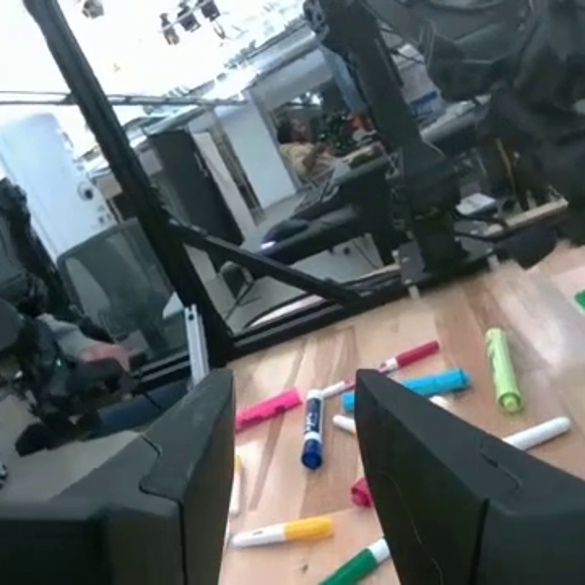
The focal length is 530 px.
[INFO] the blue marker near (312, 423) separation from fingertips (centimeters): 40.9
